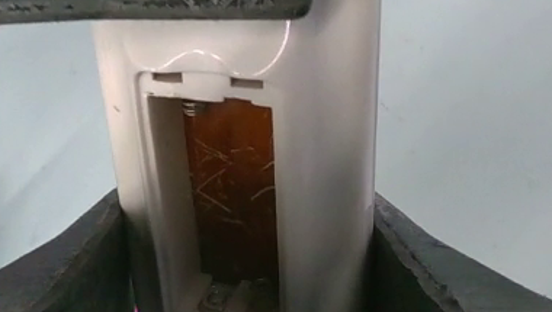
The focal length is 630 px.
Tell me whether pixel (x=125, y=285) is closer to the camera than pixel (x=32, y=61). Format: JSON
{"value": true}
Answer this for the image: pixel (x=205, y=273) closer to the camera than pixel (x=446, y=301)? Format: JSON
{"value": false}
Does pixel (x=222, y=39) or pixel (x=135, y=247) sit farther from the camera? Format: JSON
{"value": "pixel (x=135, y=247)"}
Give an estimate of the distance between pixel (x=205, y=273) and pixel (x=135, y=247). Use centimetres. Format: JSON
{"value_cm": 1.5}
